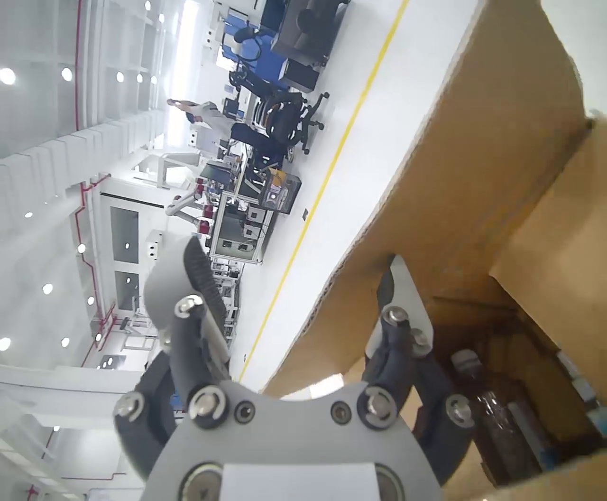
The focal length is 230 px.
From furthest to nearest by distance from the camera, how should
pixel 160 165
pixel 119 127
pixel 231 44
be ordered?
pixel 160 165 → pixel 119 127 → pixel 231 44

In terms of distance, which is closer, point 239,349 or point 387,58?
point 387,58

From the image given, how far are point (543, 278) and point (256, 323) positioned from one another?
369.2 centimetres

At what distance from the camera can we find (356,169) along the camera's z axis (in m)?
1.73

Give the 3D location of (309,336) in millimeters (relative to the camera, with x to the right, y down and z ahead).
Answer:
(9, 59, 159)

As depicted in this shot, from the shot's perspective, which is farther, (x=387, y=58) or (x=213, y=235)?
(x=213, y=235)

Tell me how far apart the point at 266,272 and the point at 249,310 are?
40.13 inches

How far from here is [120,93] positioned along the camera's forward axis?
16.857 feet

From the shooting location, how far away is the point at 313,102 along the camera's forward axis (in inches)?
116.66

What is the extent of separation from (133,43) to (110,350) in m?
8.23

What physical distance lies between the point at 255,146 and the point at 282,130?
0.80 m

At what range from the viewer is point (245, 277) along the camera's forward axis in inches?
195.05

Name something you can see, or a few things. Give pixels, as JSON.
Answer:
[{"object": "dark bottle", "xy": [497, 422]}]

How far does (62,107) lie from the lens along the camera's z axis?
13.239 ft

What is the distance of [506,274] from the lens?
0.16 meters

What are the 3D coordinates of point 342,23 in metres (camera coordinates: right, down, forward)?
(0.552, -2.760, 2.552)

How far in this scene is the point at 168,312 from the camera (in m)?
0.09

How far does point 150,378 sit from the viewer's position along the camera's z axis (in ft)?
0.25
